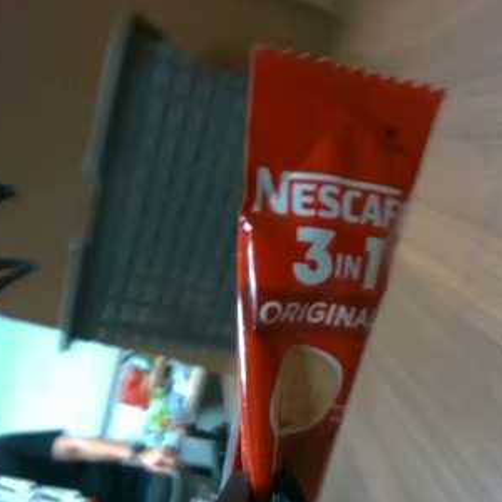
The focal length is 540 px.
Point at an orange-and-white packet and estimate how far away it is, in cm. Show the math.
Pixel: (338, 119)
Opposite edges: (248, 470), (350, 69)
Size in pixels = sqrt((350 - 248)**2 + (470 - 69)**2) = 414 px
Real size ~ 6.3 cm
Depth = focal length * real size / size in pixels = 540 * 6.3 / 414 = 8.2 cm
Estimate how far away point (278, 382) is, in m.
0.085
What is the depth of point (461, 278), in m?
0.342
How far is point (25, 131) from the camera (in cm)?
83.3
